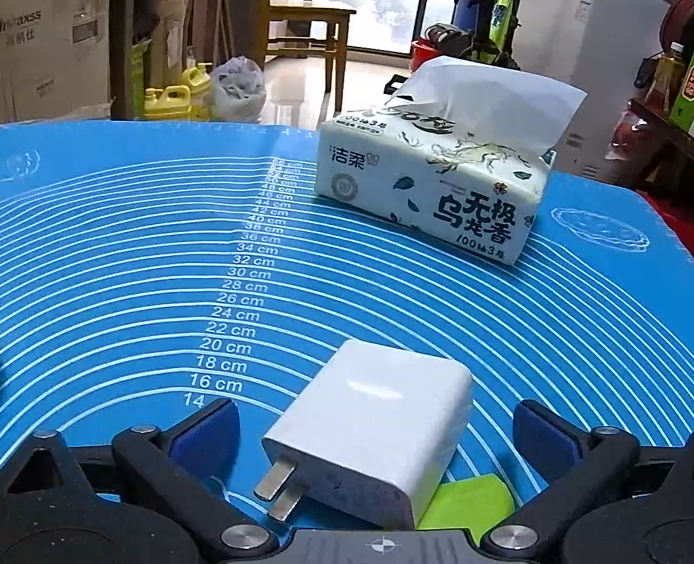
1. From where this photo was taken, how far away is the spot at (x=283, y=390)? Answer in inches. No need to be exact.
7 in
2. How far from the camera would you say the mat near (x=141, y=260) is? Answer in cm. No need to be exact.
22 cm
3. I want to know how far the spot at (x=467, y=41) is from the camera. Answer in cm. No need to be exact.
117 cm
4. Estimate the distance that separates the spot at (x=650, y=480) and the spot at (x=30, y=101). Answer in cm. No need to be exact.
98 cm
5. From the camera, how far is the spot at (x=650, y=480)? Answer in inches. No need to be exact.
3 in
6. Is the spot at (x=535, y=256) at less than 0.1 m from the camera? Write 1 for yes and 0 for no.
0
